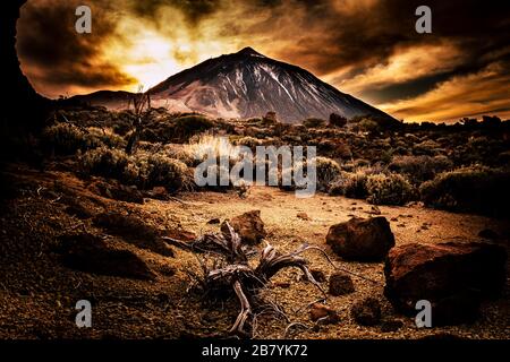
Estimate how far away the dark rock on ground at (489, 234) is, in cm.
474.6
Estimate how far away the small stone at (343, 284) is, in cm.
289.6
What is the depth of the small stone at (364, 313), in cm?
242.1
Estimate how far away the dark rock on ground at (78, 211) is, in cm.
332.4
